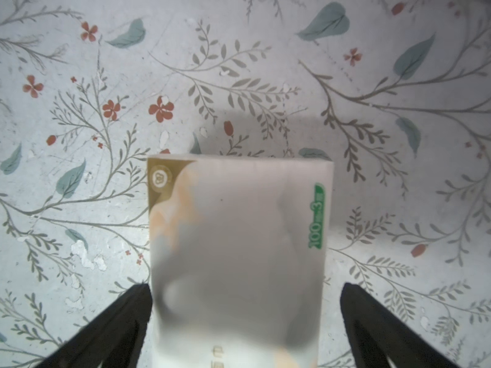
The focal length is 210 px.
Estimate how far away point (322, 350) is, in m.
0.161
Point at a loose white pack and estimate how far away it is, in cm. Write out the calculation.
Pixel: (240, 223)
Endpoints: (150, 261), (324, 261)
Size in the image = 324 - 150 = 174 px
Real size ≈ 8.0 cm
Distance from the camera = focal length · real size / size in the image = 210 · 8.0 / 174 = 9.7 cm
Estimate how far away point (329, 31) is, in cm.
13.6
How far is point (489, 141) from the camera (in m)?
0.140
